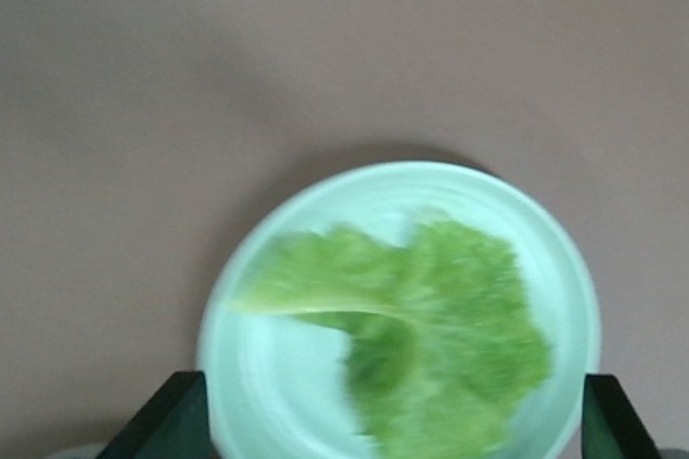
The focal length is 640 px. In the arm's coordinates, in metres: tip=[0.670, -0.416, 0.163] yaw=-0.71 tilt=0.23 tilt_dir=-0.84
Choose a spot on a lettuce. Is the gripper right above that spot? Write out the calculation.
Lettuce: pixel (447, 358)
Spot straight below the gripper: (344, 261)
Gap right in the picture ≈ 0.049 m
Gap up in the picture ≈ -0.053 m
Picture right, in the arm's axes = (cos(yaw), sin(yaw)) = (cos(-0.71), sin(-0.71)) = (0.758, -0.652)
Picture up, in the arm's axes = (-sin(yaw), cos(yaw)) = (0.652, 0.758)
Move = gap right · picture right + gap up · picture up = 0.049 · (0.758, -0.652) + (-0.053) · (0.652, 0.758) = (0.003, -0.072) m
New position = tip + move = (0.670, -0.416) + (0.003, -0.072) = (0.673, -0.488) m
Length of the move = √(0.003² + (-0.072)²) = 0.072 m
Lined up (within 0.02 m)? 0.072 ≥ 0.02, so no
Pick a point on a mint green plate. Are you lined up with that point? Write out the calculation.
Mint green plate: pixel (286, 433)
Spot straight below the gripper: (344, 261)
Gap right in the picture ≈ -0.032 m
Gap up in the picture ≈ -0.090 m
Picture right, in the arm's axes = (cos(yaw), sin(yaw)) = (cos(-0.71), sin(-0.71)) = (0.758, -0.652)
Picture up, in the arm's axes = (-sin(yaw), cos(yaw)) = (0.652, 0.758)
Move = gap right · picture right + gap up · picture up = -0.032 · (0.758, -0.652) + (-0.090) · (0.652, 0.758) = (-0.083, -0.047) m
New position = tip + move = (0.670, -0.416) + (-0.083, -0.047) = (0.587, -0.463) m
Length of the move = √((-0.083)² + (-0.047)²) = 0.095 m
Lined up (within 0.02 m)? 0.095 ≥ 0.02, so no
